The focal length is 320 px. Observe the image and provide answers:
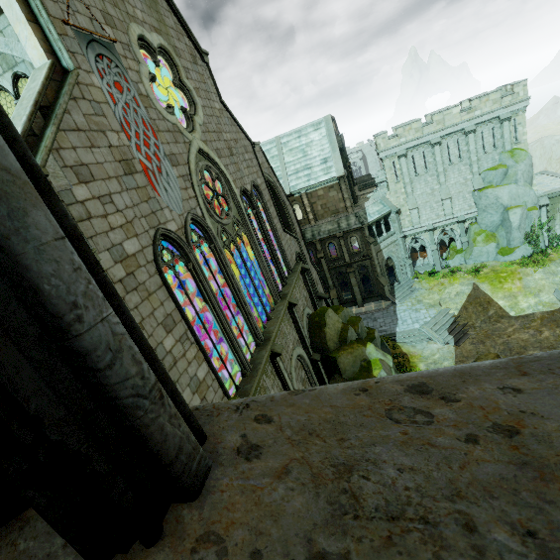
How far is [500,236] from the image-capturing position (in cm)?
3284

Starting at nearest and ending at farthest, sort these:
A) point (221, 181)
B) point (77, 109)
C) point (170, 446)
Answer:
point (170, 446) → point (77, 109) → point (221, 181)

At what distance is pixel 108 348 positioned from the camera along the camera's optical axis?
92 centimetres

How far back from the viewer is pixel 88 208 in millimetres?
8321

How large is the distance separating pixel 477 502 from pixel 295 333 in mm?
19726

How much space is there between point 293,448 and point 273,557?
0.33 m

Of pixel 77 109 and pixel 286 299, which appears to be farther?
pixel 286 299

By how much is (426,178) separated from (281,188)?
57.4 feet

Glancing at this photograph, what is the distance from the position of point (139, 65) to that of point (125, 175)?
521 cm

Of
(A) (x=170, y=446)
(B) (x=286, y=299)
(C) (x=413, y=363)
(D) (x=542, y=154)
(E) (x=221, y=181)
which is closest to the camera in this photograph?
(A) (x=170, y=446)

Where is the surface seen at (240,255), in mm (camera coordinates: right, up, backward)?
(-2020, 1269, -16439)

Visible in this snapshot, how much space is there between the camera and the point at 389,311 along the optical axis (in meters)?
34.0

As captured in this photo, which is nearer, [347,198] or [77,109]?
[77,109]

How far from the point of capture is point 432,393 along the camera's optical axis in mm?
1111

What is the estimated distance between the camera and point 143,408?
0.97 metres

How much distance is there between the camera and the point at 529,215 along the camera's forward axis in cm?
3087

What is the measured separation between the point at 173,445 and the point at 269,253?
19.7 metres

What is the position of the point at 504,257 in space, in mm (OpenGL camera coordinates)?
(23522, 2377, -32322)

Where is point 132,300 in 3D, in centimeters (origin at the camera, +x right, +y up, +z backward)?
(-404, -58, -885)

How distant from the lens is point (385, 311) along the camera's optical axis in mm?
34290

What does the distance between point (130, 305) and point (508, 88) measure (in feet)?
132

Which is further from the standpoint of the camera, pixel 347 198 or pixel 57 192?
pixel 347 198

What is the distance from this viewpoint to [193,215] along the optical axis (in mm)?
12768
